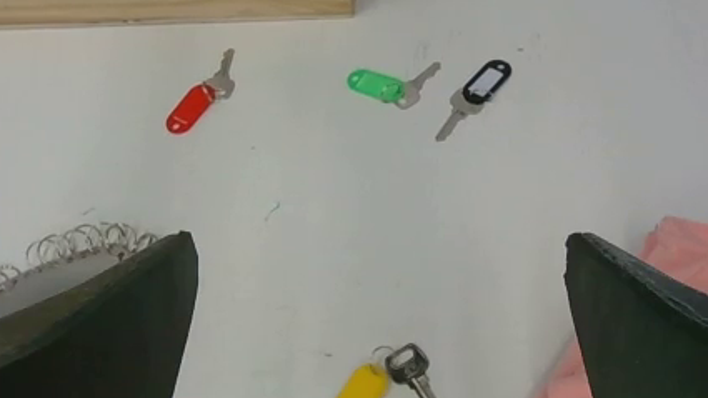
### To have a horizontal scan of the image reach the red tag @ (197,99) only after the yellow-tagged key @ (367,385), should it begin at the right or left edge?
Right

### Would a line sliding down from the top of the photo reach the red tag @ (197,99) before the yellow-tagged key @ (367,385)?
Yes

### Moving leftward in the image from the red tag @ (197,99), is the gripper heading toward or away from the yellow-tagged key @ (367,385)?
Away from

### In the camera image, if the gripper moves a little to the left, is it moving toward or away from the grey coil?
Toward

